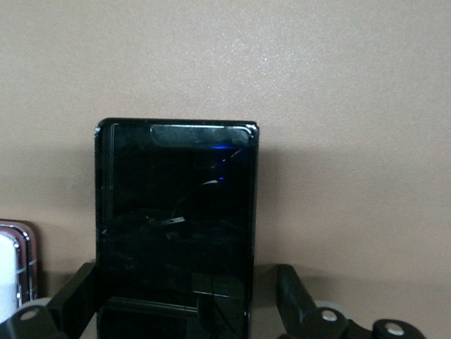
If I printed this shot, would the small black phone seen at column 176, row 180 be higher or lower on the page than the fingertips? Higher.
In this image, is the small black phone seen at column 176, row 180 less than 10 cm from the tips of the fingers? Yes.
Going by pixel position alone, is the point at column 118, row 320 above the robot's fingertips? No.
